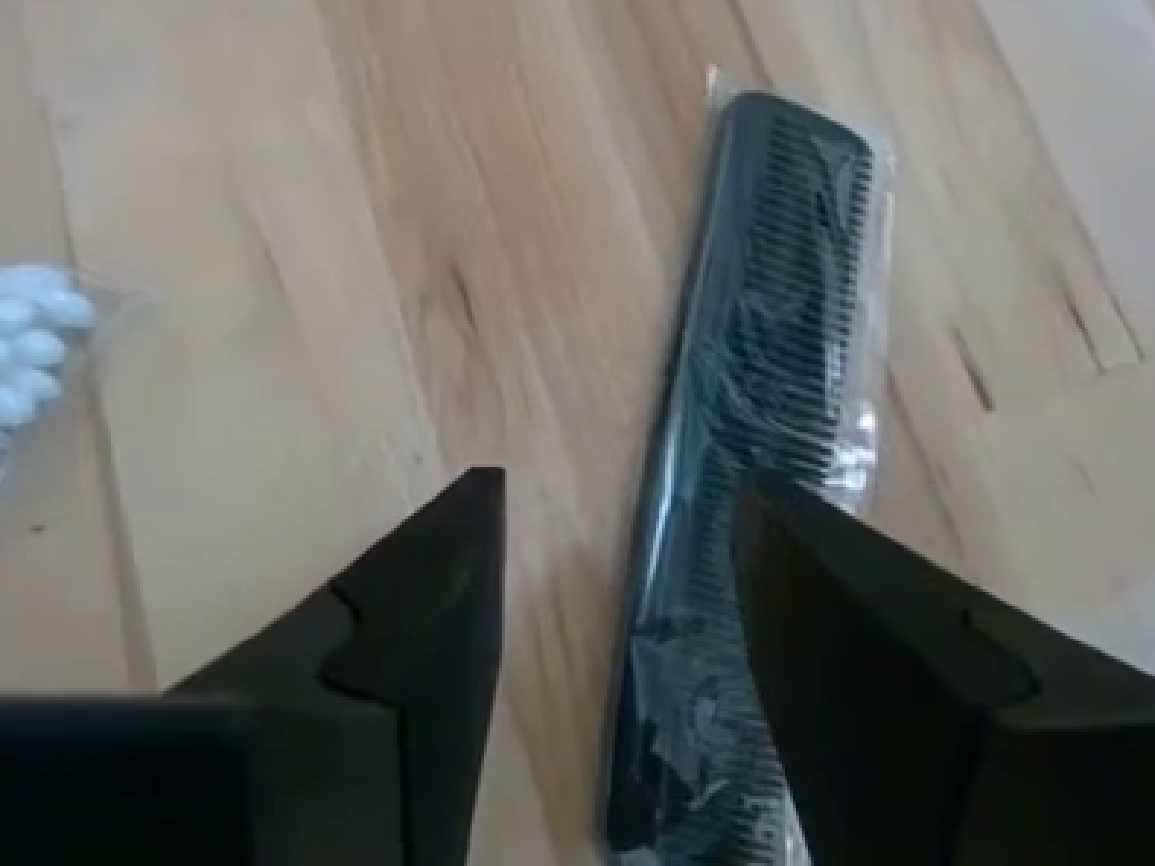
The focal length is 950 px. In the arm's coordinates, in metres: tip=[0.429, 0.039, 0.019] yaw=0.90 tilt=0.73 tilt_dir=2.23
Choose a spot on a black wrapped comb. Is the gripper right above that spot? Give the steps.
Black wrapped comb: pixel (756, 371)
Spot straight below the gripper: (556, 544)
Gap right in the picture ~ 0.033 m
Gap up in the picture ~ 0.028 m
Picture right, in the arm's axes = (cos(yaw), sin(yaw)) = (cos(0.90), sin(0.90)) = (0.622, 0.783)
Picture up, in the arm's axes = (-sin(yaw), cos(yaw)) = (-0.783, 0.622)
Move = gap right * picture right + gap up * picture up = 0.033 * (0.622, 0.783) + 0.028 * (-0.783, 0.622) = (-0.001, 0.043) m
Target = tip + move = (0.429, 0.039) + (-0.001, 0.043) = (0.428, 0.082) m
Length of the move = sqrt((-0.001)**2 + 0.043**2) = 0.043 m
Lined up (within 0.02 m)? 0.043 >= 0.02, so no
